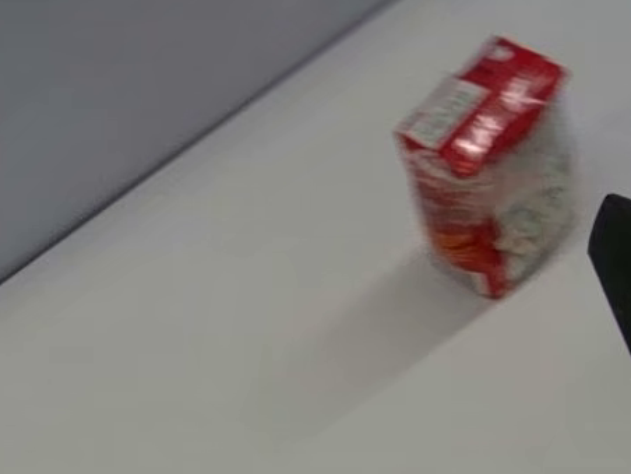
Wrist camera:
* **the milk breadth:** 0.064 meters
